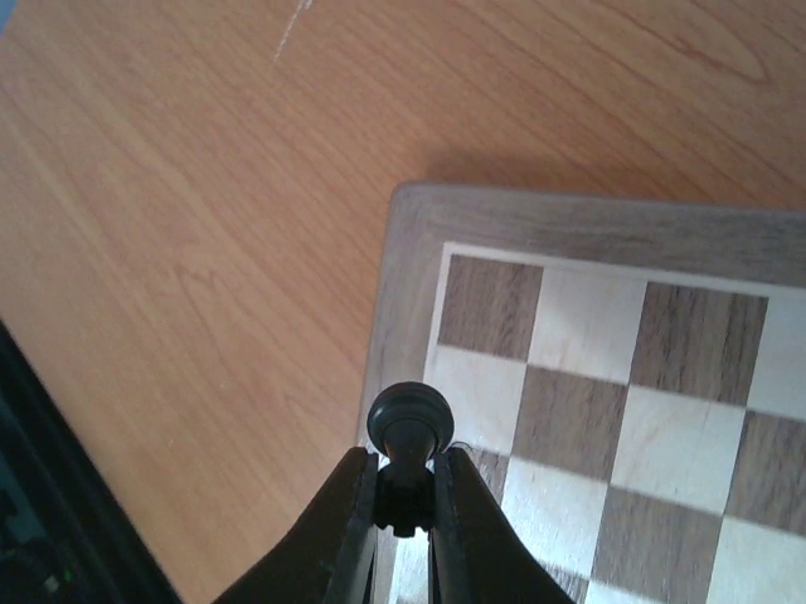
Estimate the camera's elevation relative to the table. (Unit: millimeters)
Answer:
181
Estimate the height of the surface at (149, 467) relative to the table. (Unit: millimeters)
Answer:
0
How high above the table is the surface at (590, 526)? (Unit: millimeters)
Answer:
25
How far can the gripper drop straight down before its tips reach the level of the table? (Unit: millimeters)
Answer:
93
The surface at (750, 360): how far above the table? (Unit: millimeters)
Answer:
25
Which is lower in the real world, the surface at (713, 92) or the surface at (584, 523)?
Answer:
surface at (713, 92)
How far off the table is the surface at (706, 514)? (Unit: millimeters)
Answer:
25
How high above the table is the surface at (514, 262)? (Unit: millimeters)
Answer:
25
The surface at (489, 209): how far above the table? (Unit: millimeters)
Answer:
24
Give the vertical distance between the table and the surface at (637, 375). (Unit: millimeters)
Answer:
25
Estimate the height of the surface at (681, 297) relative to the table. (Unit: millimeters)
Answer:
25
